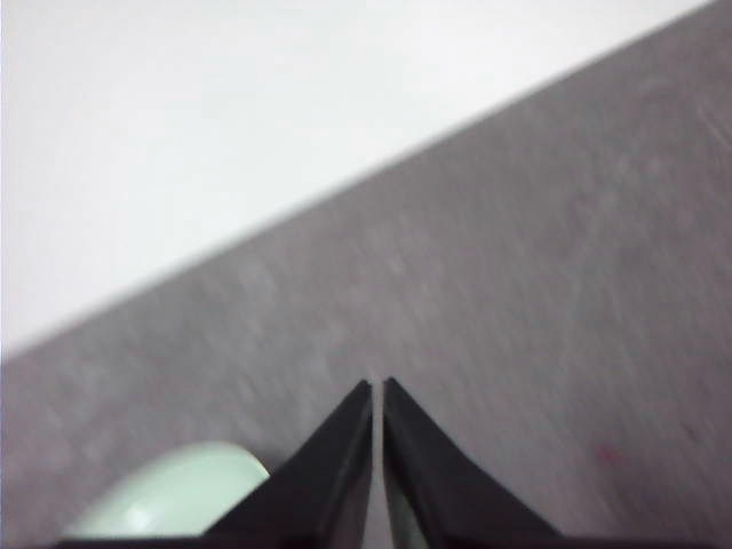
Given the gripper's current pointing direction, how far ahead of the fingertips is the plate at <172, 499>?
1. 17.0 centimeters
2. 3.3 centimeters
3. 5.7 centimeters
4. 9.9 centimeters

1

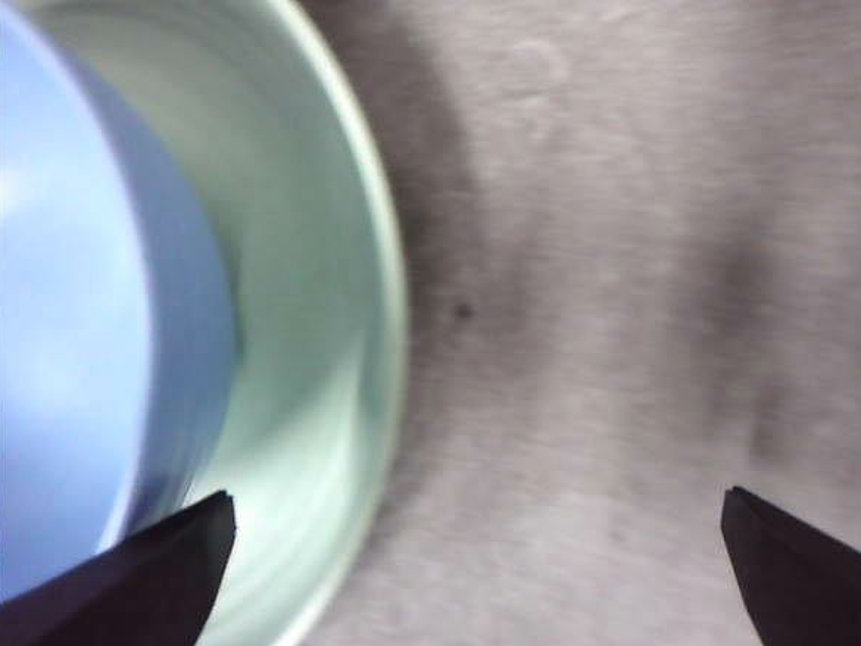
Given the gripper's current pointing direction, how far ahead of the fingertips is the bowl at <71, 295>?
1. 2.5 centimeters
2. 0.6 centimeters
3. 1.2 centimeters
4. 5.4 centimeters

4

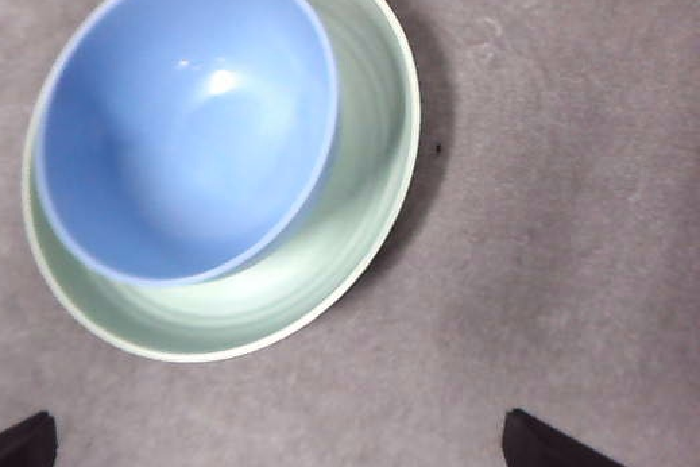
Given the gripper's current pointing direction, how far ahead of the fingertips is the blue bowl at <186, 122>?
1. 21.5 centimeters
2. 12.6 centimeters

1

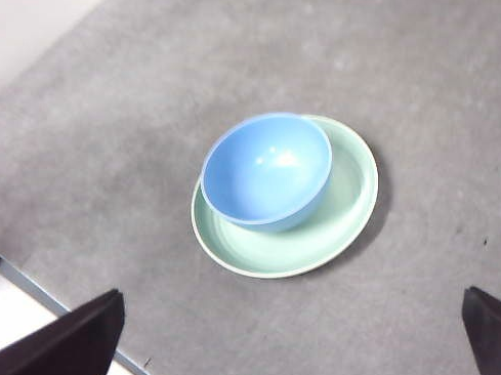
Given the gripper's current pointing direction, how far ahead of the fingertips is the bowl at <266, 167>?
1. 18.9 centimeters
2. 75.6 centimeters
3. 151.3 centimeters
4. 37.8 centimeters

4

